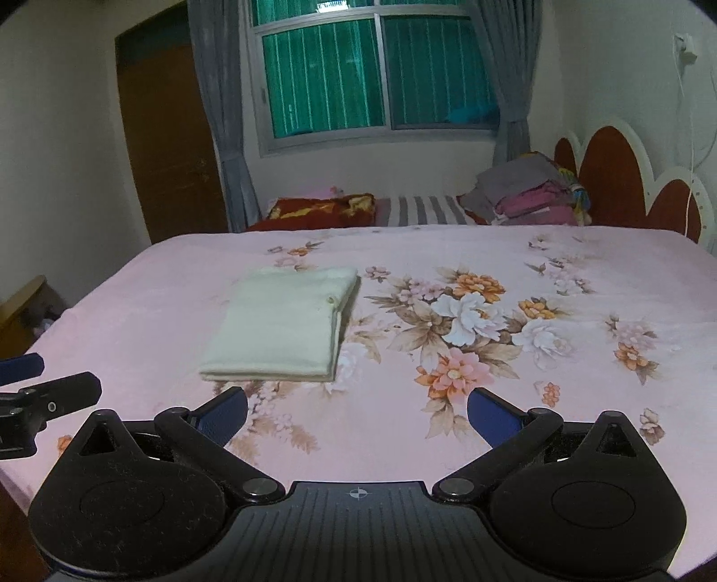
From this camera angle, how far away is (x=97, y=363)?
44.2 cm

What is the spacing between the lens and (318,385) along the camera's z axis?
0.392 metres

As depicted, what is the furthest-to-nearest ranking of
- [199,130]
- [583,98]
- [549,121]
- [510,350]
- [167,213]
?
1. [167,213]
2. [199,130]
3. [549,121]
4. [583,98]
5. [510,350]

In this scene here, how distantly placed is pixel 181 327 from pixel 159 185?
2.307m

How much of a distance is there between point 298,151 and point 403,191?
75.7 centimetres

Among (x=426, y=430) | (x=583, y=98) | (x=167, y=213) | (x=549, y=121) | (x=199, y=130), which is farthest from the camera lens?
(x=167, y=213)

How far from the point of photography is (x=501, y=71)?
1.518 metres

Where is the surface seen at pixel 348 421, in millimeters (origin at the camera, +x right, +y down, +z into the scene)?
(-11, 119, 344)

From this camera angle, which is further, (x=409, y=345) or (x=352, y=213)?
(x=352, y=213)

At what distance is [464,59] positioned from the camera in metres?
1.644

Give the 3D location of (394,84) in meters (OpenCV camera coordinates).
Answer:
(0.228, -1.469, 1.796)

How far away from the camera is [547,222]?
4.431ft

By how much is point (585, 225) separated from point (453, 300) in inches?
53.41

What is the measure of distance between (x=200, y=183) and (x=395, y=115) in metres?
1.462

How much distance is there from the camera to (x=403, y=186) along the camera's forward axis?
2081mm

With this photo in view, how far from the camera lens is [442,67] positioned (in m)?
1.696

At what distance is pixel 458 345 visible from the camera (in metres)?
0.434

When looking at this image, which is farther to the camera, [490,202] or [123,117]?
[123,117]

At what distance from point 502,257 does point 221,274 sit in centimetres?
60.5

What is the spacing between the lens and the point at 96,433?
2.61 inches

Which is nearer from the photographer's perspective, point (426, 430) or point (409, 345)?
point (426, 430)

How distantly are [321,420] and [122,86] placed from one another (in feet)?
9.908

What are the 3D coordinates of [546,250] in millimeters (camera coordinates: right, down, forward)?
(423, -137, 661)
